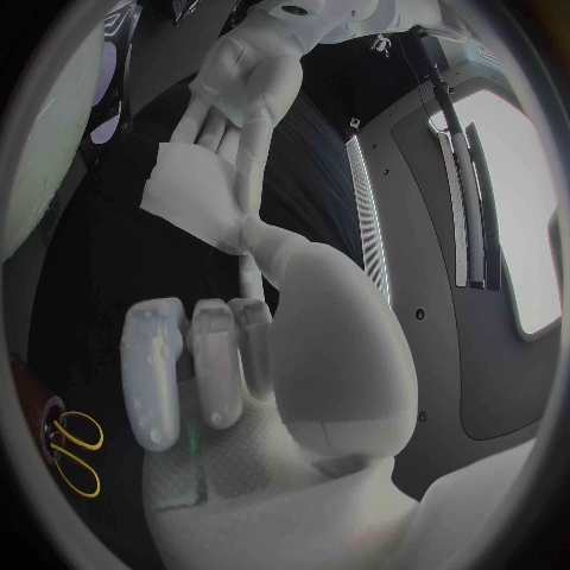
How much distance separates the camera from the spot at (404,263)? Give it in meters. Reply in plain English. Answer: It's 1.15m away.
How much distance separates the camera from the spot at (185,297)? Give it in meters. Reply in plain English. Answer: It's 0.49m away.
How much distance separates the camera from the spot at (382,228)? Give it in meters. Reply in plain English. Answer: It's 1.41m away.
How much distance separates the camera from the spot at (418,246)? Give it in meters. Reply in plain English. Answer: It's 1.07m away.
How much distance separates the camera from the spot at (310,145)? Give it in meters. Reply in plain English. Answer: It's 1.35m away.
